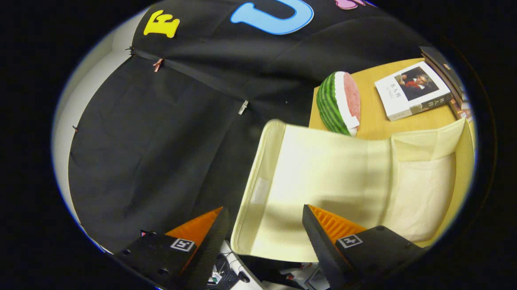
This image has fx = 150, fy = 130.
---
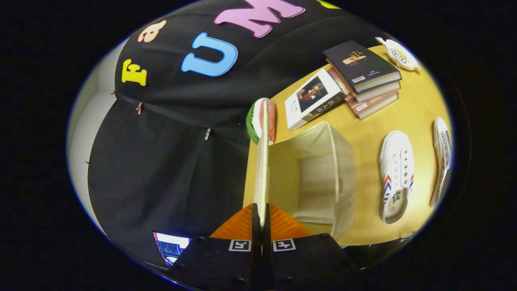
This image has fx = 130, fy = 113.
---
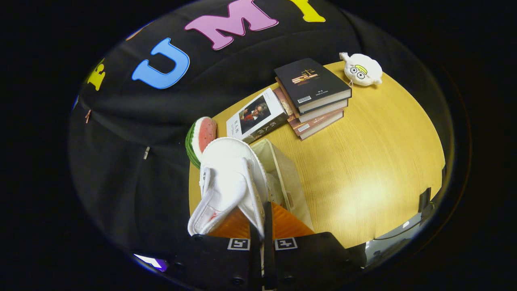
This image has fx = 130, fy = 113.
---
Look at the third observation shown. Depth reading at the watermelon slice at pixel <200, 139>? Around 49.9 centimeters
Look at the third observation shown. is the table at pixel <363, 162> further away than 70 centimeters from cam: No
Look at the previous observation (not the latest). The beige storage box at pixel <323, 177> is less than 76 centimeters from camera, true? Yes
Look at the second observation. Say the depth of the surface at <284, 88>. Around 71.8 centimeters
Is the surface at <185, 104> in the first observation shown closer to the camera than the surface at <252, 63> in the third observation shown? No
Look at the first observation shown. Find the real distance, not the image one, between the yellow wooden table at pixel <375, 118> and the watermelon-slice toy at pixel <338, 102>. Around 14.9 centimeters
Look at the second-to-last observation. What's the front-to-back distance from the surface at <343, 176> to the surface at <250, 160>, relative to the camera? Around 60.7 centimeters
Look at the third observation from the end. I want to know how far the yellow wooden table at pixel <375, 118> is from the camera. Around 36.0 centimeters
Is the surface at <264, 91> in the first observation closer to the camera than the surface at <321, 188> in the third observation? No
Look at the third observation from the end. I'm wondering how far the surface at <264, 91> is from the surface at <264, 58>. Around 24.1 centimeters
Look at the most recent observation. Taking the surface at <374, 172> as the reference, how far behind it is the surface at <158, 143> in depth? Around 51.7 centimeters
